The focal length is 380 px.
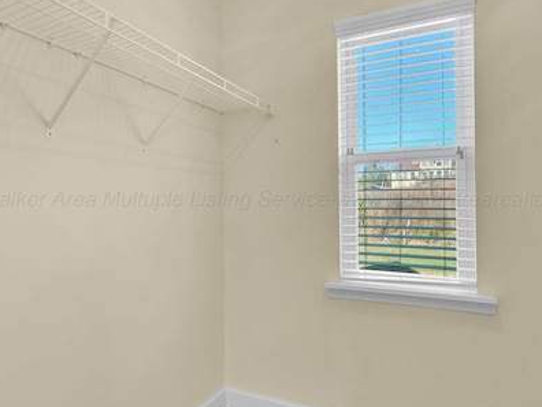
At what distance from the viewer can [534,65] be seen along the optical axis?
1.56 metres

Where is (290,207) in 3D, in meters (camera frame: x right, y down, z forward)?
(0.10, 0.02, 2.01)

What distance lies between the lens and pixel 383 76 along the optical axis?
1.83 meters

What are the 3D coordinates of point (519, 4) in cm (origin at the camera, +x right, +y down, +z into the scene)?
(102, -82, 158)

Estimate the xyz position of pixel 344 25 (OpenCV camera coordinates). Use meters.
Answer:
(0.36, -0.88, 1.86)

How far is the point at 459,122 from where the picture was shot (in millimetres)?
1695

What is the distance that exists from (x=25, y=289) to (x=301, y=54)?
5.32 feet

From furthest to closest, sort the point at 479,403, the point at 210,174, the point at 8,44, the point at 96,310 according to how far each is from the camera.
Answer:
1. the point at 210,174
2. the point at 479,403
3. the point at 96,310
4. the point at 8,44

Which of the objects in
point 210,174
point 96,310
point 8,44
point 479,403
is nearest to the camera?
point 8,44

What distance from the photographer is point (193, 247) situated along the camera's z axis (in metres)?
1.94

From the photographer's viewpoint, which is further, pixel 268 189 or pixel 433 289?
pixel 268 189

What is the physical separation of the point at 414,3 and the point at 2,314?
2.02m

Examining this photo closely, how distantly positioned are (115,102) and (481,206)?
1590 mm

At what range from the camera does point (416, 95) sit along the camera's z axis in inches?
69.1

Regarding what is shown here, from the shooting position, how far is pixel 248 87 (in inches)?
82.5

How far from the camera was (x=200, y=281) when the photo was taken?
2.00 m

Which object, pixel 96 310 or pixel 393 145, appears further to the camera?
pixel 393 145

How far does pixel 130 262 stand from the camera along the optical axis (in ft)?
5.11

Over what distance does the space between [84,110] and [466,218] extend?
1.63 meters

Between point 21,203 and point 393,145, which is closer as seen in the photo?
point 21,203

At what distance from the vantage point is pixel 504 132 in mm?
1613

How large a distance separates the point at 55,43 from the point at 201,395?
1.76m

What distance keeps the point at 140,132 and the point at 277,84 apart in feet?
2.65
